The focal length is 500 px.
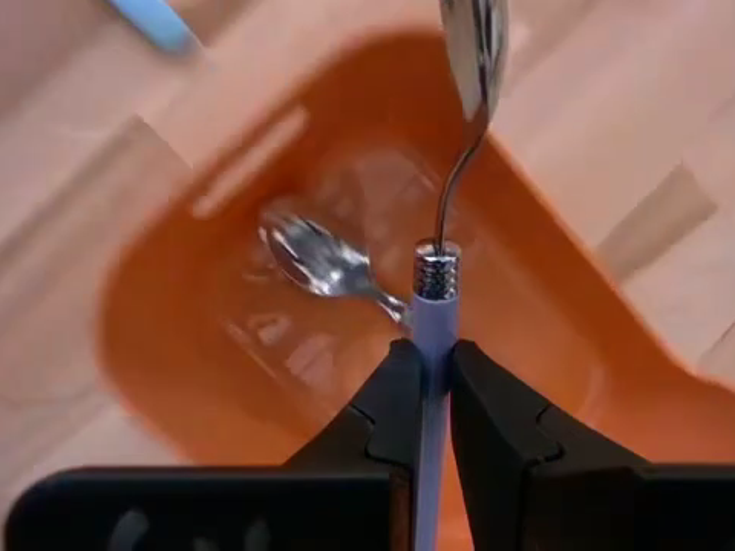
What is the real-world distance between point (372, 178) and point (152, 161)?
0.301 feet

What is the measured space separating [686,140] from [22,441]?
0.337 m

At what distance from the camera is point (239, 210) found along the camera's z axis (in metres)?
0.201

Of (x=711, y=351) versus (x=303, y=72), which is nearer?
(x=303, y=72)

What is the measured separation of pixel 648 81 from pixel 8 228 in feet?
0.970

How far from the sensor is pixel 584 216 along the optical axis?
24.0 centimetres

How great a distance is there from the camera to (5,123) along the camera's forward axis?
0.200 metres

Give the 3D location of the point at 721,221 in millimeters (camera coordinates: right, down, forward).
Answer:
(187, -29, 251)

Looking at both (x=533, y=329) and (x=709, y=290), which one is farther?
(x=709, y=290)

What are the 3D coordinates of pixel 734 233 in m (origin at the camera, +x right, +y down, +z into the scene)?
(0.196, -0.023, 0.253)

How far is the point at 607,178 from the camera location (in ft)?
0.788

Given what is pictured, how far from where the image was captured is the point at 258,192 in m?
0.201

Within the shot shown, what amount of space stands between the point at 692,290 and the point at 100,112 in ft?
0.959

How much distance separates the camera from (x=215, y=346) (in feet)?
0.681

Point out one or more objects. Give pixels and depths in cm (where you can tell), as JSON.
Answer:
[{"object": "orange bin", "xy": [176, 291]}, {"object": "purple-handled spoon", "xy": [438, 291], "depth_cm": 9.4}]

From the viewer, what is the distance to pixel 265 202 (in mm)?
208

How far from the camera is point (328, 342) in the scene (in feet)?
0.717

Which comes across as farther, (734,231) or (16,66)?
(734,231)
